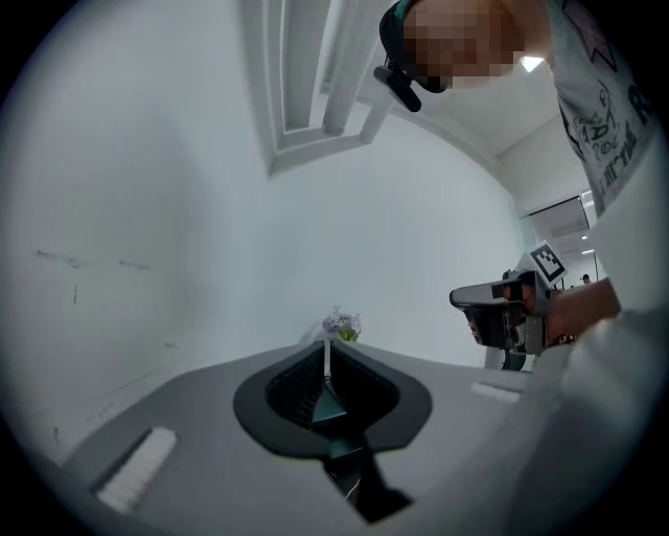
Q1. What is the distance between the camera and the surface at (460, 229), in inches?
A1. 34.3 inches

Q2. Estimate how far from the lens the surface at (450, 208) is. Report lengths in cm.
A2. 88.0 centimeters

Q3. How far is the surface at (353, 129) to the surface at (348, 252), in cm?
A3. 84.9 centimeters

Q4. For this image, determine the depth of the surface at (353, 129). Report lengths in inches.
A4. 32.8 inches

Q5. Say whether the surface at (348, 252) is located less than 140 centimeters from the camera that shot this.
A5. yes

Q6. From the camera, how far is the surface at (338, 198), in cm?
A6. 72.6 centimeters

